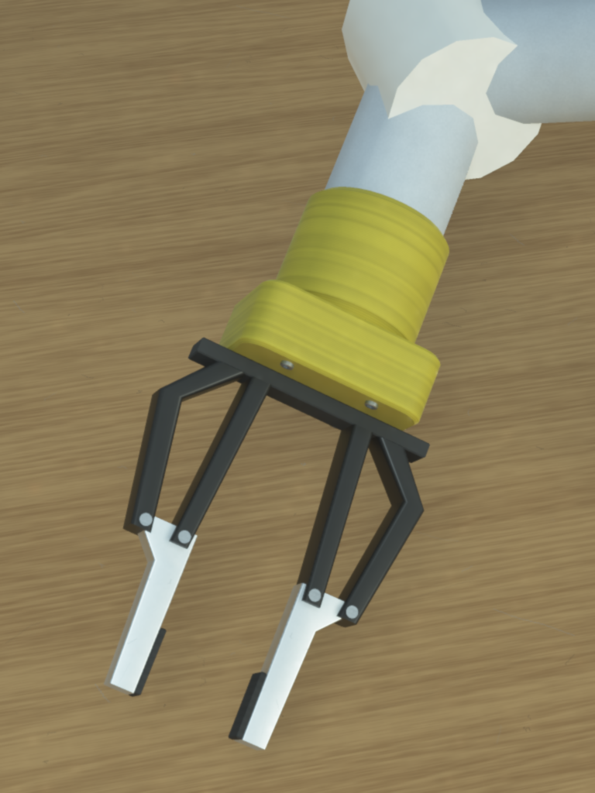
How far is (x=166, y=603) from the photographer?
2.318 feet

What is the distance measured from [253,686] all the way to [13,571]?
0.211 meters

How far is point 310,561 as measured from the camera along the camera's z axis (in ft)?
2.389

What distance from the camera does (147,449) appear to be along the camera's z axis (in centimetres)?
71.4

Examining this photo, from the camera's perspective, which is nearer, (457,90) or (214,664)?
(457,90)

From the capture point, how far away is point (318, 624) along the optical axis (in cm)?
72.2

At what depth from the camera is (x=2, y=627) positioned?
866mm

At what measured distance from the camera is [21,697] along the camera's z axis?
837 mm

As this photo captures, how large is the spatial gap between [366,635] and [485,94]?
9.61 inches

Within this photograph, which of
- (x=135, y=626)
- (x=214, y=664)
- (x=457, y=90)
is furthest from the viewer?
(x=214, y=664)

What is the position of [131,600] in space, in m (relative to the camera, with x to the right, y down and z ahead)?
(-0.072, 0.088, 0.879)

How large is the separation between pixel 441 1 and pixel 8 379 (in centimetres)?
33.4

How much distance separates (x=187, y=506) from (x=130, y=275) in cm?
36.2

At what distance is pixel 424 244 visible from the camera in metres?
0.740

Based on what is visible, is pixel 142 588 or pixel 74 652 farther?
pixel 74 652

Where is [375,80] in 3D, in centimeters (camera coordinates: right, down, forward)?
(2.9, -12.0, 76.6)

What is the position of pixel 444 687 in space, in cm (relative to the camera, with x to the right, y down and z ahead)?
(6.1, 12.1, 84.3)

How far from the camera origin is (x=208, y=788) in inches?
31.55

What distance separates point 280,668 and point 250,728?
0.077 ft

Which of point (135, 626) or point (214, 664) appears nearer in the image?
point (135, 626)

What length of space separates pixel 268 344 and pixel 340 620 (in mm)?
104

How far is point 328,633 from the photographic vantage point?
0.865 m

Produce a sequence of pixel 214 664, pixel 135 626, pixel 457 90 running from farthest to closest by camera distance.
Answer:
1. pixel 214 664
2. pixel 457 90
3. pixel 135 626
